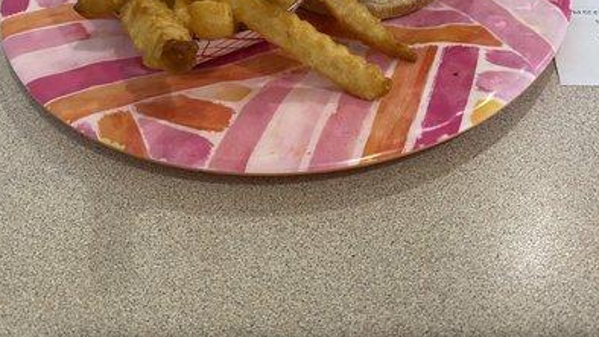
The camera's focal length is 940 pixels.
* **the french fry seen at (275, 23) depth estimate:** 40.0cm
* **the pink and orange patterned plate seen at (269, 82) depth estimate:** 43.2cm
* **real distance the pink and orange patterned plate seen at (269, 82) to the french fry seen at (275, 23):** 4.2cm
